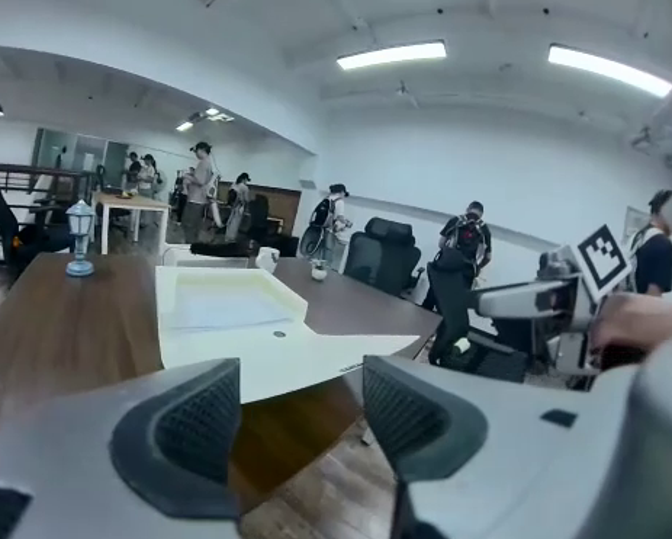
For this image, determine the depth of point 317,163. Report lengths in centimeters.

365.5 cm.

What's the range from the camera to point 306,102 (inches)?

120.8 in.

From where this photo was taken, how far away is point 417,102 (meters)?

2.688 m.

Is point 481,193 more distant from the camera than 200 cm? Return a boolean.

True

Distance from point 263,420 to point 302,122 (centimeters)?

393.0 cm.

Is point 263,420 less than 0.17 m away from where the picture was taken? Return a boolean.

False

